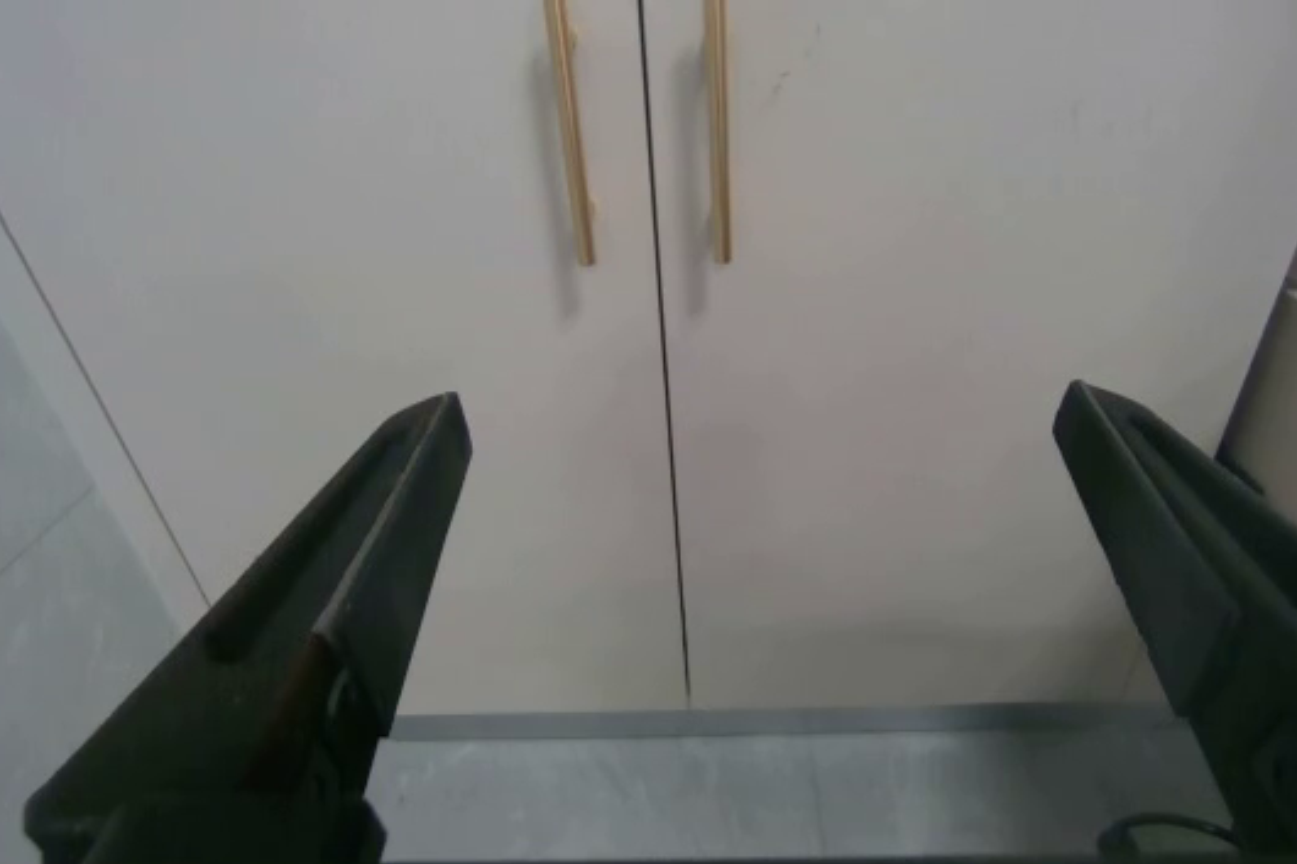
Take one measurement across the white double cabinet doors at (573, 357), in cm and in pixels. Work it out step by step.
True span ≈ 75.6 cm
Endpoints: (79, 357), (1249, 357)
Apparent span = 1249 - 79 = 1170 px
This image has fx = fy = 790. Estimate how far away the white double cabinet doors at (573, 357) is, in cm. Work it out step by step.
Distance from the camera = focal length · true span / apparent span = 790 · 75.6 / 1170 = 51.0 cm
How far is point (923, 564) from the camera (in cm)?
61.2
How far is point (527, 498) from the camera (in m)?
0.57
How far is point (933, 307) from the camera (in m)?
0.48
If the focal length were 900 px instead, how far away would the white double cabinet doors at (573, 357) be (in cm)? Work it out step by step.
Distance from the camera = focal length · true span / apparent span = 900 · 75.6 / 1170 = 58.2 cm
